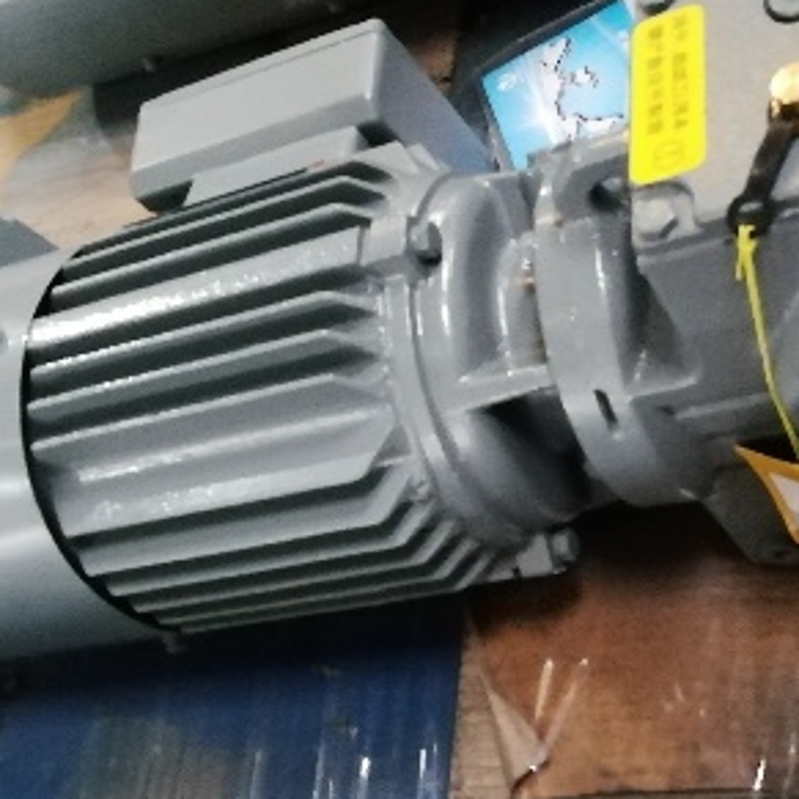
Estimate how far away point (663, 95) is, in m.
0.50
